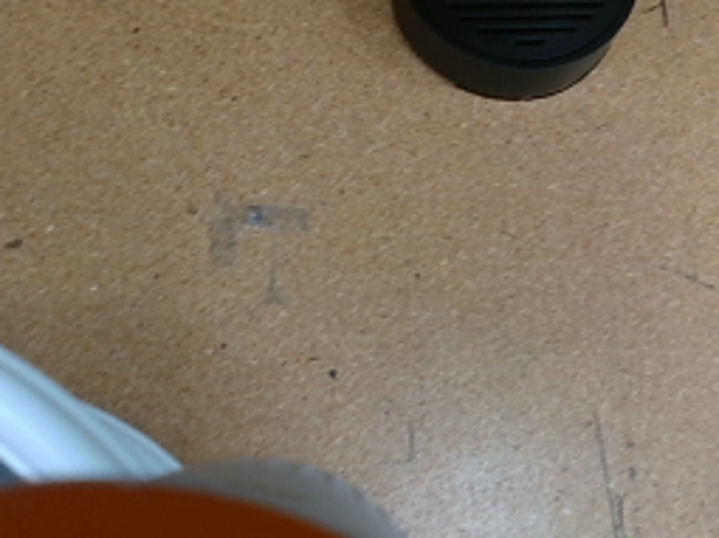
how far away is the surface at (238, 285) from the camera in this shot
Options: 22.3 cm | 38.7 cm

38.7 cm

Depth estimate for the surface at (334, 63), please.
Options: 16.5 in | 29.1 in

16.5 in

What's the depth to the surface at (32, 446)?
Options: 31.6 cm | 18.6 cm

18.6 cm

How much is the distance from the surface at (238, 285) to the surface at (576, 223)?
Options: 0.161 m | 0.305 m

0.161 m

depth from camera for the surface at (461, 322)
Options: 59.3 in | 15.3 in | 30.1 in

15.3 in

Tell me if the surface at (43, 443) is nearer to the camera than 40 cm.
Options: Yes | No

Yes

